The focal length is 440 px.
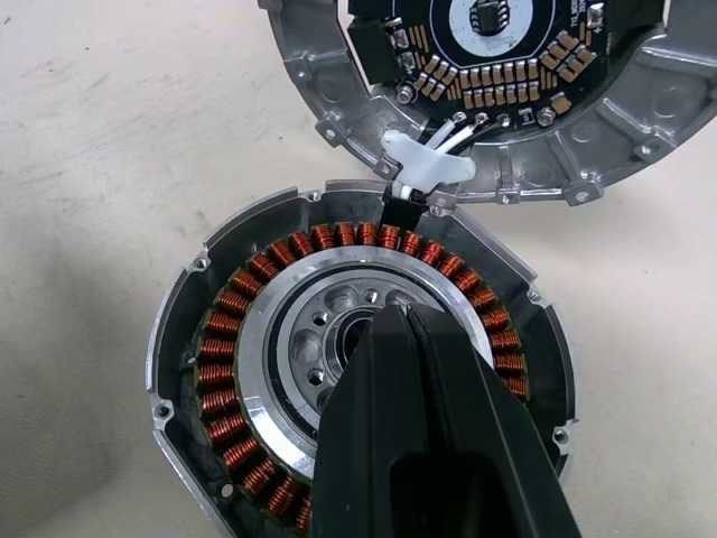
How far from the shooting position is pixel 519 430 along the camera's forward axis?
0.061 m

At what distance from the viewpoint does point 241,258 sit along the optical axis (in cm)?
12.0

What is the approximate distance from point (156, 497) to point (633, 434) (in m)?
0.132

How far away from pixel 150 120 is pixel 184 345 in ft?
0.332

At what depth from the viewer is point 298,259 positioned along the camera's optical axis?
0.122 metres

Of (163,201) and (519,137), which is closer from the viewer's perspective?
(519,137)

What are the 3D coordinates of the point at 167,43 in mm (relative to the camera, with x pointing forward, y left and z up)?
(187, 82, 98)

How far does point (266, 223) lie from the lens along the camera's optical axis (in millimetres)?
121

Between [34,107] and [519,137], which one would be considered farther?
[34,107]

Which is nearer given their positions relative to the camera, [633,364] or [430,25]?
[430,25]

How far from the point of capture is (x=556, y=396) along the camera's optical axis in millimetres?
106

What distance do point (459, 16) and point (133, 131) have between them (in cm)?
12.3

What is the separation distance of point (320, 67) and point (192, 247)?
68 millimetres

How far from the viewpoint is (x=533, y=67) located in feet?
0.320

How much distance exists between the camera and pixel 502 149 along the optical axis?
11.1cm

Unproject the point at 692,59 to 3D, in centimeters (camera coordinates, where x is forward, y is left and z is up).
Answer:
(8.4, -6.4, 4.0)

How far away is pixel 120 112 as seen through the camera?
0.164 metres
